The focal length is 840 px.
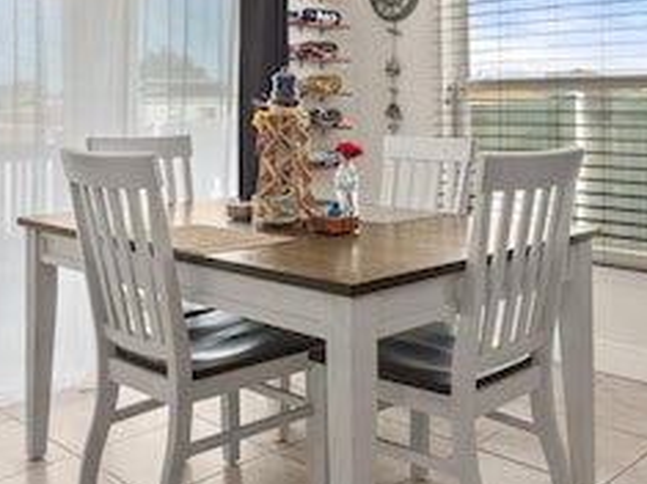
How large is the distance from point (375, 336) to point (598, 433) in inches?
59.5

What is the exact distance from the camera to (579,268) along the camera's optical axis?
2.37m

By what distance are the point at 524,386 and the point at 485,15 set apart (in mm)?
2153

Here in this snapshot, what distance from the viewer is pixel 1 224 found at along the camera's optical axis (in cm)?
324

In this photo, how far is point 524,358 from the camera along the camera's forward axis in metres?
2.18

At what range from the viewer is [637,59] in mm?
3276

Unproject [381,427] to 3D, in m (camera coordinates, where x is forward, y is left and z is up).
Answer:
(3.12, -0.22, -0.65)

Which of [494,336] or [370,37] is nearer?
[494,336]

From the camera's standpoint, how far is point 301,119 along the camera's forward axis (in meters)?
2.42

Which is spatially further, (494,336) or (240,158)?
(240,158)

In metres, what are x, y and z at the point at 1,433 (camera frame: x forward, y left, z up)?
(3.10, 1.10, -0.64)

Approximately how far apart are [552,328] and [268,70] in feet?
6.97

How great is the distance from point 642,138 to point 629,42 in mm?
398

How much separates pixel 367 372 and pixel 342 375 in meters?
0.05

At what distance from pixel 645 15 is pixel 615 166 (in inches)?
25.1

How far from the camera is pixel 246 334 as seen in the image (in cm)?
242

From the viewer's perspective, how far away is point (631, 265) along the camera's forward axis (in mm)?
3406

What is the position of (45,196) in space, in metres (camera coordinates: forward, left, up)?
(3.34, 1.07, 0.19)

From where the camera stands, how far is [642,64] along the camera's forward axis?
3263 millimetres

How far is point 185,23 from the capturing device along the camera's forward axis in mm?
3660
